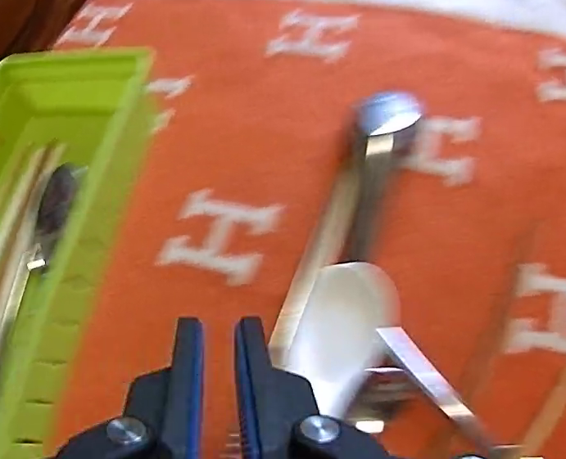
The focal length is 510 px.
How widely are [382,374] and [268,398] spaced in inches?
4.83

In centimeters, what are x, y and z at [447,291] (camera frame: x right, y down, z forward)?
(7.7, 2.9, 22.3)

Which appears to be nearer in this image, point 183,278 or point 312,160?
point 183,278

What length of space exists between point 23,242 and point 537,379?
27.5cm

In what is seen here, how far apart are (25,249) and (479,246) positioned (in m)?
0.241

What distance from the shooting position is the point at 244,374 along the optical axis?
10.2 centimetres

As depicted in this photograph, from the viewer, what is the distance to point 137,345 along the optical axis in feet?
0.755

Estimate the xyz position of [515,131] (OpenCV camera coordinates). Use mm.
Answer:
(131, -52, 255)

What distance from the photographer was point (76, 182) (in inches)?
9.58

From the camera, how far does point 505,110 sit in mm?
261

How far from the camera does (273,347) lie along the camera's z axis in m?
0.221

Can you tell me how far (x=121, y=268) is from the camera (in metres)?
0.250

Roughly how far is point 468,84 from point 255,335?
0.224 meters

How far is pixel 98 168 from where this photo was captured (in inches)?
8.84

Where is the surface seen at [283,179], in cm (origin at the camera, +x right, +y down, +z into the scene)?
(0.1, -2.6, 26.1)

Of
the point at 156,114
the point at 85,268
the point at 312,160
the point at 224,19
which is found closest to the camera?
the point at 85,268

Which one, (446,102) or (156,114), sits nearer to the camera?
(446,102)

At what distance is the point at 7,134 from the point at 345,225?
226 mm

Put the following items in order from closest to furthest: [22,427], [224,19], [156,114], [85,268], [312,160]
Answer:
[22,427] → [85,268] → [312,160] → [156,114] → [224,19]

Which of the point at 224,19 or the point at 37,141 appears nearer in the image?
the point at 37,141

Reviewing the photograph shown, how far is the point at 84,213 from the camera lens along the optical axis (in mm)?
217

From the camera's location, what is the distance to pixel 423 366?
208 mm

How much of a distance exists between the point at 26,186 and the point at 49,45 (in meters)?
0.227
